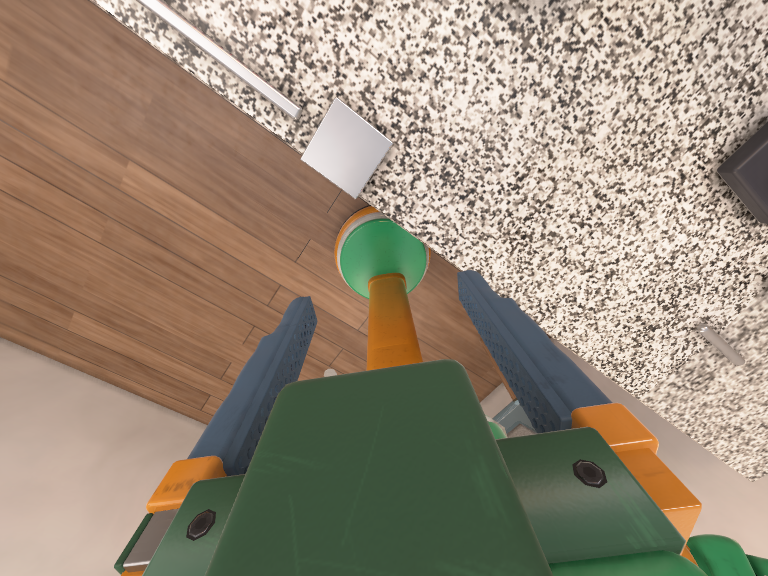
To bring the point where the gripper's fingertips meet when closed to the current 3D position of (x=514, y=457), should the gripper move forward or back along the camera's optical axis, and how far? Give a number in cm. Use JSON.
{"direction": "back", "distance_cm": 11.4}

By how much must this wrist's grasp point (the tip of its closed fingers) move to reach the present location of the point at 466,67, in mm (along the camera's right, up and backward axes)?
(101, 278, -204)

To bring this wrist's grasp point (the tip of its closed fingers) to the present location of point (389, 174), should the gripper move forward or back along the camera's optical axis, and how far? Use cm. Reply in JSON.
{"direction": "forward", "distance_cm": 25.2}

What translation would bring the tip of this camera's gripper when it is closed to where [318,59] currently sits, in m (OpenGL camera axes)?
(-0.080, 0.282, -0.197)

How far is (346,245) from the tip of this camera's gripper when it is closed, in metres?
1.035

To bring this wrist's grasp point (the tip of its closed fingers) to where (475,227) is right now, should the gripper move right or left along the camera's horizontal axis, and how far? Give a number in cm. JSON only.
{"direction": "right", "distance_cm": 13.7}

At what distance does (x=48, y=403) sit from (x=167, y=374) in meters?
0.475

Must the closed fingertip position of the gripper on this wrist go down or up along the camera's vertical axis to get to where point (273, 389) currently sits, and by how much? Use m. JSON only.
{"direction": "down", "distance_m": 0.029}

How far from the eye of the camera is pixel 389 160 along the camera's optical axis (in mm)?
413

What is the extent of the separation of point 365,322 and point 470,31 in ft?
4.278

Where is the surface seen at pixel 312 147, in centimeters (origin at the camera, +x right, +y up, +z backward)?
(-9.4, 18.4, -39.4)

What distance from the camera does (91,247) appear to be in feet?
4.449

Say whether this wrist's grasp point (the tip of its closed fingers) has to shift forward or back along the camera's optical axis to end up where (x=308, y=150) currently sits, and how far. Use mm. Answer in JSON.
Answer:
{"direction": "forward", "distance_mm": 227}

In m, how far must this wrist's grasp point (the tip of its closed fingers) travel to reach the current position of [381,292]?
0.920

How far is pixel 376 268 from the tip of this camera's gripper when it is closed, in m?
1.056

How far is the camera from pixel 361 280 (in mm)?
1240

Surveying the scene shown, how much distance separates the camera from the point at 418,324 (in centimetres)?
156.6

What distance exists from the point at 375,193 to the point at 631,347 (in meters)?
0.541

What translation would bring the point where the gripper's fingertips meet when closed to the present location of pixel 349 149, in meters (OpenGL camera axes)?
(-0.046, 0.188, -0.228)

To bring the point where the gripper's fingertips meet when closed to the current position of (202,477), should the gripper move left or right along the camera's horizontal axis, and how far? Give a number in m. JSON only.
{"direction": "left", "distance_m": 0.043}
